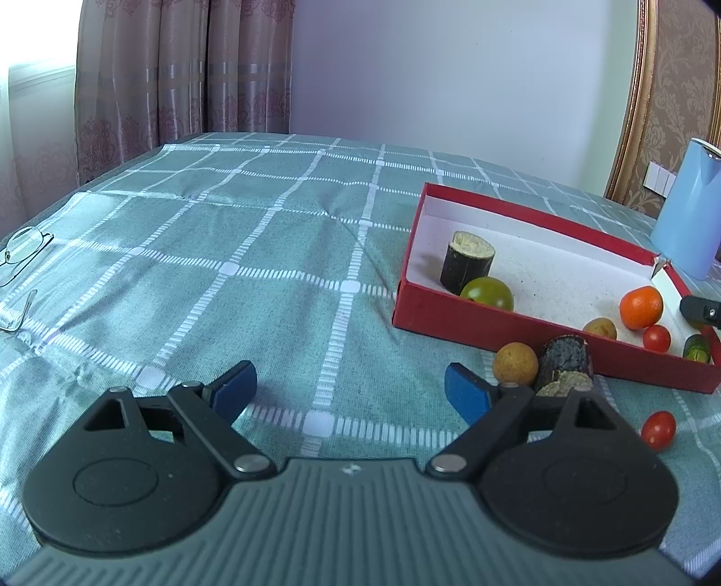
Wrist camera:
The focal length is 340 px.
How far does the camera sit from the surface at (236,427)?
13.3 centimeters
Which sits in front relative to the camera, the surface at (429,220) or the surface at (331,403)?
The surface at (331,403)
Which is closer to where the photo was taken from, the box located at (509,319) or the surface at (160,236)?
The box located at (509,319)
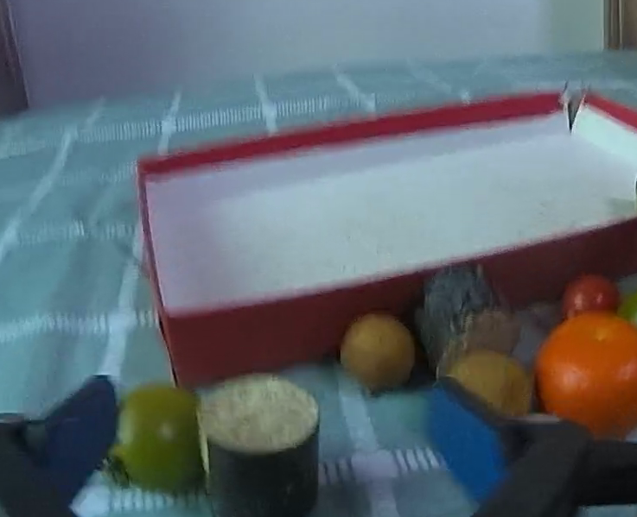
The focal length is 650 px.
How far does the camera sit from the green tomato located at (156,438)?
17.7 centimeters
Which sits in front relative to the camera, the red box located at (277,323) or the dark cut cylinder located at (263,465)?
The dark cut cylinder
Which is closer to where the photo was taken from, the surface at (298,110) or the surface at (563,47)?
The surface at (298,110)
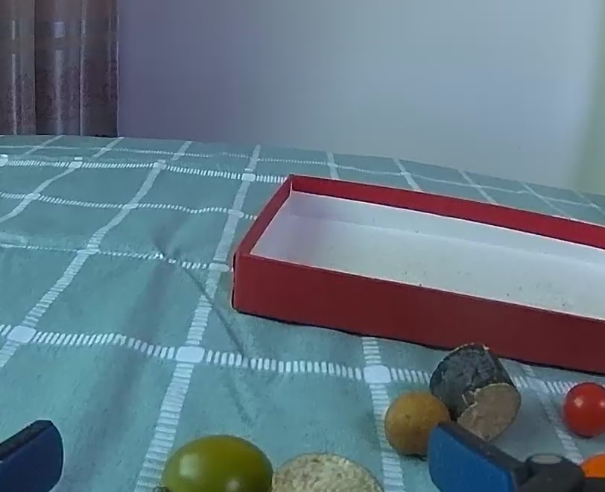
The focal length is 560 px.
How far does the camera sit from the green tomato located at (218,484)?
15.3 centimeters
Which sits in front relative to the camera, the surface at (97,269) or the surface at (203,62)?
The surface at (97,269)
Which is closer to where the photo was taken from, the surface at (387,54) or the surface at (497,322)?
The surface at (497,322)
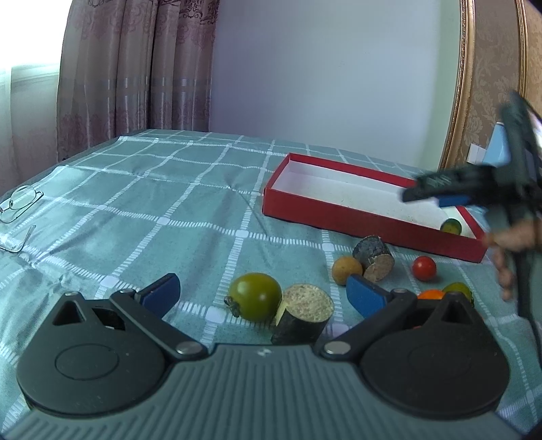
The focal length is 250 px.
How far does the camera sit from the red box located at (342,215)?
27.1 centimeters
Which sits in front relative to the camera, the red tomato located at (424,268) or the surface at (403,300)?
The surface at (403,300)
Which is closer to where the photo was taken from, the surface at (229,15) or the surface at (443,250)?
The surface at (443,250)
